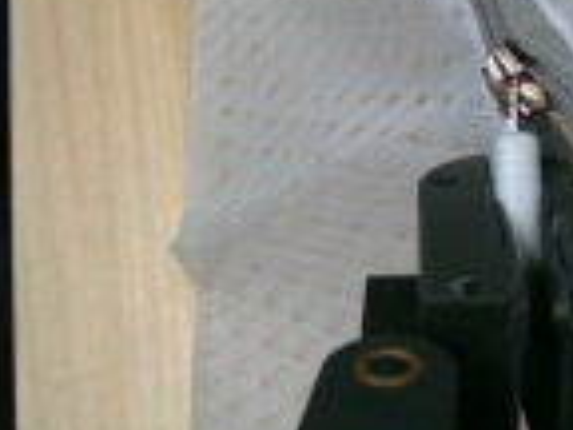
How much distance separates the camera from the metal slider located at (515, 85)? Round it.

Approx. 9 cm.

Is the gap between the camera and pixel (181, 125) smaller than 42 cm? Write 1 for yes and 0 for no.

1

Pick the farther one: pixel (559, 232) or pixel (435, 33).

Pixel (435, 33).

